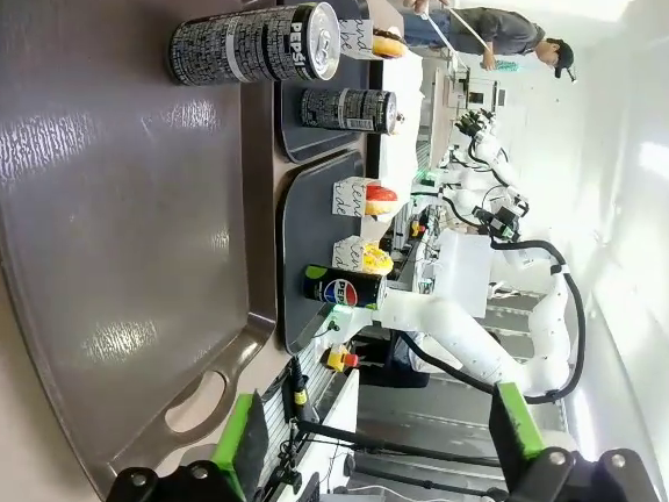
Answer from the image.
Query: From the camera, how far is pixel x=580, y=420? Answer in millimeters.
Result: 3174 millimeters or so.
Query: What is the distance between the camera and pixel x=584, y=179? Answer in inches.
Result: The depth is 157.9 inches.
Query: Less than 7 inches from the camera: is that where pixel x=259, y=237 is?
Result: Nope.
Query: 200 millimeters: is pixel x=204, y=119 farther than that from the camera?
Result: Yep.
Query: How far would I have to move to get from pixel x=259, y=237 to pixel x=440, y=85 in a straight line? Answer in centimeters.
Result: Estimated: 229.4 centimeters.
